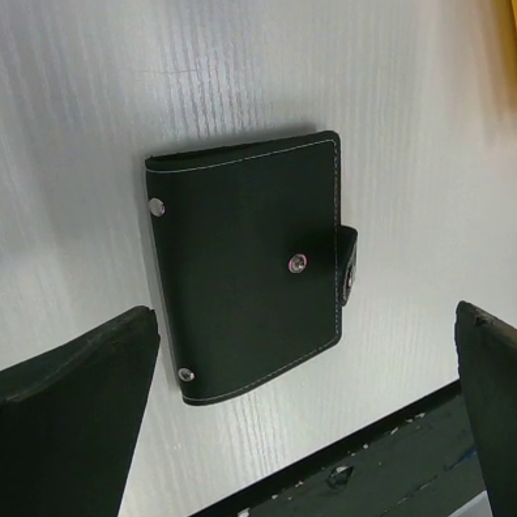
The side-to-side move that centers the gripper on the black card holder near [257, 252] is 1.8 cm left.
Along the gripper's pointing direction, the black card holder lies ahead of the fingertips by 4.8 cm.
